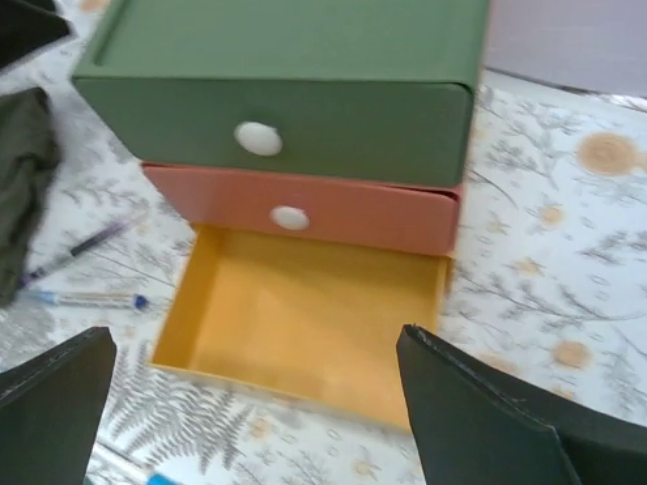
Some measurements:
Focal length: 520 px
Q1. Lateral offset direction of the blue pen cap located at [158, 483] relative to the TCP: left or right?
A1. left

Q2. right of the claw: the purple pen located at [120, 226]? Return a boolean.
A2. false

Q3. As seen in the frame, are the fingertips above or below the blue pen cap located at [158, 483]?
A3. above

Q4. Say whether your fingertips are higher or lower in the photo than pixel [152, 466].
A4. higher

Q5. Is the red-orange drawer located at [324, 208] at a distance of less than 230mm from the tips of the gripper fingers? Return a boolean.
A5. true

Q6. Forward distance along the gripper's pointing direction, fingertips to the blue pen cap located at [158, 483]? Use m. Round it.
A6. 0.04m

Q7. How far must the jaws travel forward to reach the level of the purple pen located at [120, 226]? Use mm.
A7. 265mm

